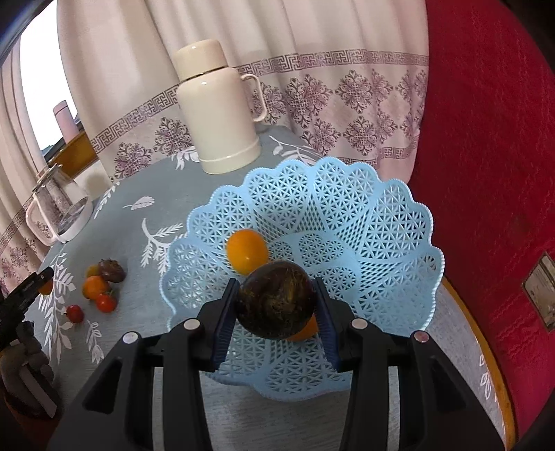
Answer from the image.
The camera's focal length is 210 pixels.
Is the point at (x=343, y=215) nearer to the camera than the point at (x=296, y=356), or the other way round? point at (x=296, y=356)
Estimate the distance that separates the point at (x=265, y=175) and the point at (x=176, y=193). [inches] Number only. 8.2
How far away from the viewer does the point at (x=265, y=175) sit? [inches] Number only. 9.0
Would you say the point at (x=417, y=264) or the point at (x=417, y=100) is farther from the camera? point at (x=417, y=100)
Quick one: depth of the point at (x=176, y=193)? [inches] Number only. 13.9
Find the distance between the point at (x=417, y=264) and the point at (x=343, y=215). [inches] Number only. 3.8
